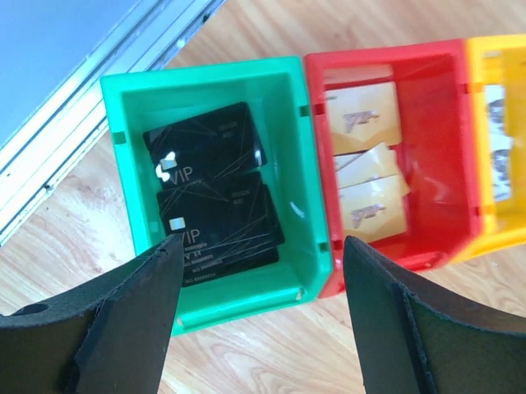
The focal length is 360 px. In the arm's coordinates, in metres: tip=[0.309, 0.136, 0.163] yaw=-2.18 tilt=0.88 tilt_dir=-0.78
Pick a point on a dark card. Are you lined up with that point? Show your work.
Dark card: at (205, 148)
Where the gripper would land, going straight down: (225, 216)
Offset right in the image ≈ -0.018 m
Offset up in the image ≈ 0.054 m
Image right, in the arm's axes = (cos(yaw), sin(yaw)) = (cos(-2.18), sin(-2.18)) = (-0.572, -0.820)
Image up, in the arm's axes = (-sin(yaw), cos(yaw)) = (0.820, -0.572)
Move = offset right × image right + offset up × image up = -0.018 × (-0.572, -0.820) + 0.054 × (0.820, -0.572) = (0.055, -0.016) m
Target = tip + move = (0.309, 0.136) + (0.055, -0.016) = (0.364, 0.120) m
Distance to move = √(0.055² + (-0.016)²) = 0.057 m
Lined up (within 0.02 m)? 0.057 ≥ 0.02, so no
